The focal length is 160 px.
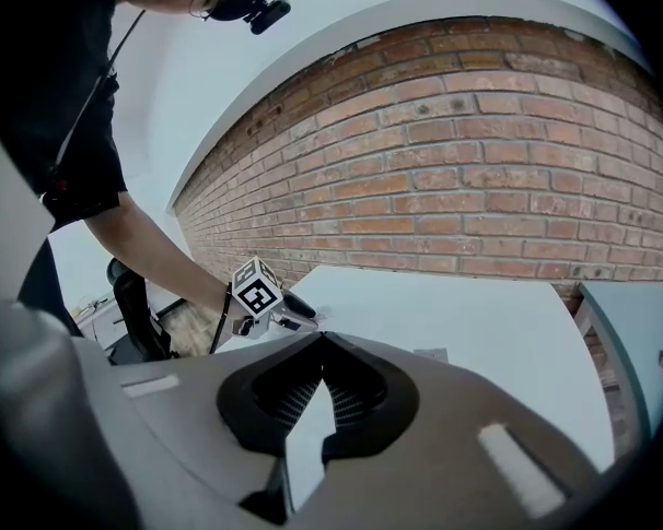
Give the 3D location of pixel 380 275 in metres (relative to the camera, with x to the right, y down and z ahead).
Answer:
(0.156, 0.036, 0.515)

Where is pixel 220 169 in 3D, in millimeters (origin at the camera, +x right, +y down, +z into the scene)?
(-639, -544, 748)

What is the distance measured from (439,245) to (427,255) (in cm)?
4.5

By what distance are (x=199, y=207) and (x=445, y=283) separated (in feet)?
5.59

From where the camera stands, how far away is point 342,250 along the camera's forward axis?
58.8 centimetres

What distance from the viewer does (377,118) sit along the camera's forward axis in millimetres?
326

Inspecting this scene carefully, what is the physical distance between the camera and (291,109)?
40.9cm

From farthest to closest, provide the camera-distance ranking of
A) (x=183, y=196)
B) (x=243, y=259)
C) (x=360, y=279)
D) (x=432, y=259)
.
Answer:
(x=183, y=196)
(x=243, y=259)
(x=360, y=279)
(x=432, y=259)

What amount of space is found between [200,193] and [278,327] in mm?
1301

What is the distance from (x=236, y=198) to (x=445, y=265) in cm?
98.8

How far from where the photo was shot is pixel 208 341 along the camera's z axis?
4.476ft

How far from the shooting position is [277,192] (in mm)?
616

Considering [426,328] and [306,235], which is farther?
[306,235]

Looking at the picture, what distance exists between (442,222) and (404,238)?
0.12 meters

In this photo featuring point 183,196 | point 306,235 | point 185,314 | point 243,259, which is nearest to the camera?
point 306,235

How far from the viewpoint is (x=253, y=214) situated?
0.76 meters

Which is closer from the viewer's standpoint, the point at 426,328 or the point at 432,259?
the point at 426,328

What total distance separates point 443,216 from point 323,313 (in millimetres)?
400

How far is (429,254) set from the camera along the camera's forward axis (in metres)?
0.43

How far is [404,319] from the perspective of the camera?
0.34 m

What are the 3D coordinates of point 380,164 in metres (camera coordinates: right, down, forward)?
(0.132, -0.268, 0.387)

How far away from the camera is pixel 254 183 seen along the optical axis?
0.66 m

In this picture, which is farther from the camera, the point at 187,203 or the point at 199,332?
the point at 199,332
